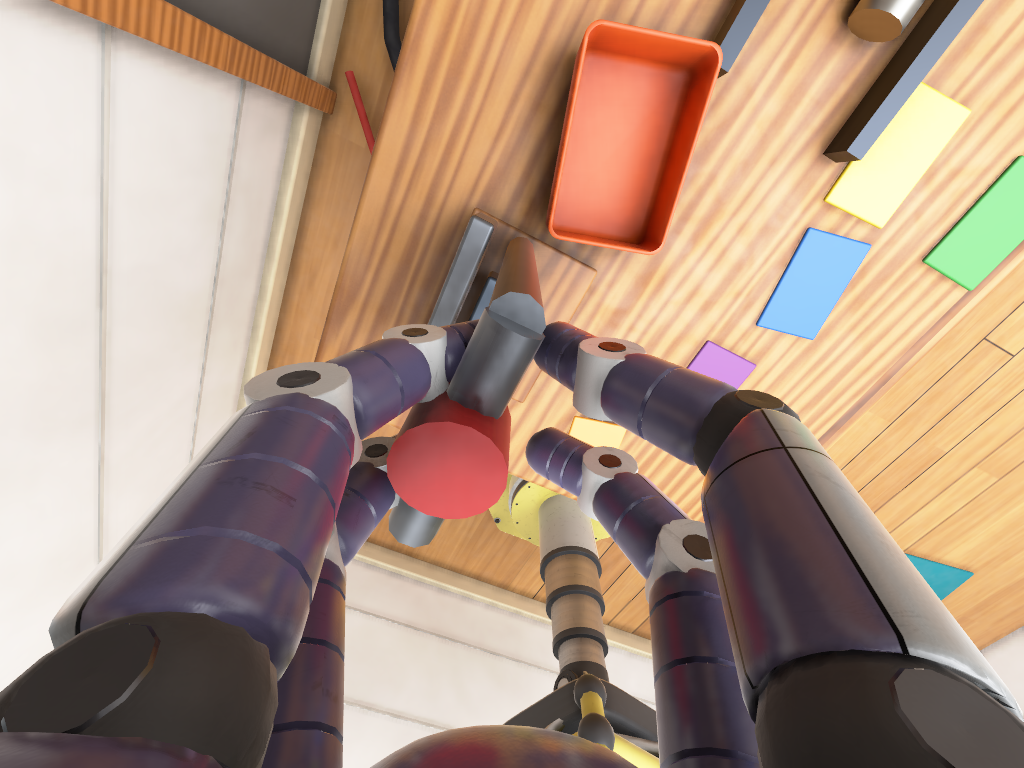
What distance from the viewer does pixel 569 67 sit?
29.2cm

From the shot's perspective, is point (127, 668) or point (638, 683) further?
point (638, 683)

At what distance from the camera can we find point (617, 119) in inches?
11.91

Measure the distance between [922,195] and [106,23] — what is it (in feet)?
2.784

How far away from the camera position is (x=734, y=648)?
6.5 cm

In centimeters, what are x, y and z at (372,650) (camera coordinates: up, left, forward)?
(-89.2, 46.7, 130.9)

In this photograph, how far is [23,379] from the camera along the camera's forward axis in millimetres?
575

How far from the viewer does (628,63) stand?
28.7cm

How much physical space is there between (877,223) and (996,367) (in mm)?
1476

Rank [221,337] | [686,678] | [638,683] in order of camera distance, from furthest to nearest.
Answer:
[638,683] > [221,337] > [686,678]

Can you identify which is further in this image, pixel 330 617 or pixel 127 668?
pixel 330 617

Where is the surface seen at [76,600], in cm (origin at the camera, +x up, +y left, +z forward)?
(-3.0, 6.0, 5.4)

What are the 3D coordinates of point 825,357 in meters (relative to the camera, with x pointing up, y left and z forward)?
(0.026, -0.309, 0.386)

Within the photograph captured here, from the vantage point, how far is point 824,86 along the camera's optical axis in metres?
0.292

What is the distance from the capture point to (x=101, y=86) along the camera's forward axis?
51.0 centimetres

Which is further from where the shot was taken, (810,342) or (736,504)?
(810,342)

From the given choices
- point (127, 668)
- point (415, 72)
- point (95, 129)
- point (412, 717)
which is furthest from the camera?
point (412, 717)

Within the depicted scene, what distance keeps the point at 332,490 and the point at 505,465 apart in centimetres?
7.4

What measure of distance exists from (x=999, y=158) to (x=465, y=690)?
168.7 centimetres

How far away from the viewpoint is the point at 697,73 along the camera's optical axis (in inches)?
10.95

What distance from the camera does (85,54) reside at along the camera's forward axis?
0.480 meters

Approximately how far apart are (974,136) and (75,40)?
3.011 feet

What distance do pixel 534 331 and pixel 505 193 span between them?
0.743ft
